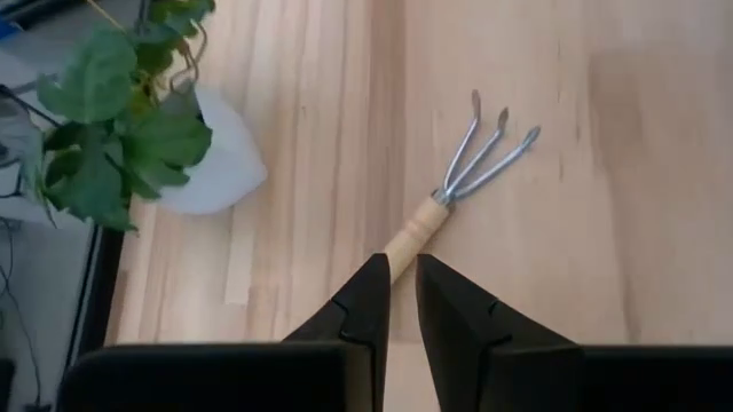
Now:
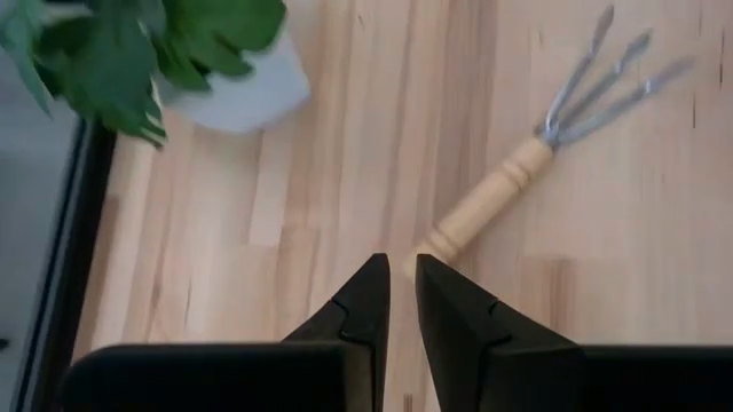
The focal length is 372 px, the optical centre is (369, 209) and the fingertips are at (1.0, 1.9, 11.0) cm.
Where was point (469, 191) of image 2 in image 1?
[383, 248]
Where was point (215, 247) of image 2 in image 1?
[200, 308]
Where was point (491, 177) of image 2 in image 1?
[399, 236]
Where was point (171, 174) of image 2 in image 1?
[166, 251]
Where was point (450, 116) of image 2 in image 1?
[372, 187]
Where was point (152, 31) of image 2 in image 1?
[117, 160]
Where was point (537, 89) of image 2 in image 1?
[437, 157]
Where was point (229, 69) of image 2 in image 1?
[173, 181]
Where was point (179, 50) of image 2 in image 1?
[137, 170]
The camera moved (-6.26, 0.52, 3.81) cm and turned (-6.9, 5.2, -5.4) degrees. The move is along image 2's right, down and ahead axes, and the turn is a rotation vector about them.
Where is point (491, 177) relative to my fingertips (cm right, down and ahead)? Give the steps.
Same point in image 1: (399, 236)
Lens distortion: small
Corrected for the turn = (399, 236) rotated by (6.9, -5.2, 5.4) degrees = (365, 192)
Parallax in x = 365 - 491 = -126 px
Pixels from centre = 365 - 369 = -4 px
Depth = (focal length · move right - pixels from centre · move ahead) / parallax = (372 · (-6.26) - (-4) · 3.81) / (-126) = (-2328.72 - (-15.24)) / (-126) = -2313.48 / (-126) = 18.4 cm
Right of the camera = (x - centre x) · depth / focal length = (491 - 369) · 18.4 / 372 = 6.0 cm
Down from the camera = (y - centre y) · depth / focal length = (177 - 209) · 18.4 / 372 = -1.6 cm
Offset = (right, down, depth) - fingertips = (6.0, -1.6, 18.4) - (1.0, 1.9, 11.0) = (5.0, -3.5, 7.4) cm
If I closed now, would that point be between the fingertips? no
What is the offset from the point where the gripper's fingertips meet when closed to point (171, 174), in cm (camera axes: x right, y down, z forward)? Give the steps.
Same point in image 1: (166, 251)
Lens distortion: small
Corrected for the turn = (166, 251) rotated by (6.9, -5.2, 5.4) degrees = (119, 185)
Parallax in x = 119 - 171 = -52 px
Pixels from centre = 119 - 369 = -250 px
Depth = (focal length · move right - pixels from centre · move ahead) / parallax = (372 · (-6.26) - (-250) · 3.81) / (-52) = (-2328.72 - (-952.5)) / (-52) = -1376.22 / (-52) = 26.5 cm
Right of the camera ≈ -14.3 cm
Down from the camera ≈ -2.5 cm
Offset = (right, down, depth) - fingertips = (-14.3, -2.5, 26.5) - (1.0, 1.9, 11.0) = (-15.3, -4.4, 15.5) cm
If I closed now, would that point be between the fingertips? no
